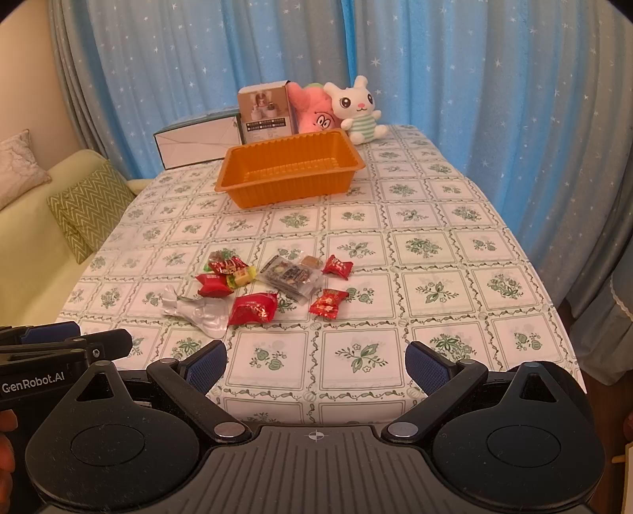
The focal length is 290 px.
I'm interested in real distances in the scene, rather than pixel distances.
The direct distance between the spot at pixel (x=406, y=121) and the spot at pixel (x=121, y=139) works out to 143.9 centimetres.
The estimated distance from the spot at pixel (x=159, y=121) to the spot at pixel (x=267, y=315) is 131.2 centimetres.
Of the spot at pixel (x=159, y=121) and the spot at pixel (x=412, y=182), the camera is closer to the spot at pixel (x=412, y=182).
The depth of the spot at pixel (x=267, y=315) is 33.2 centimetres.
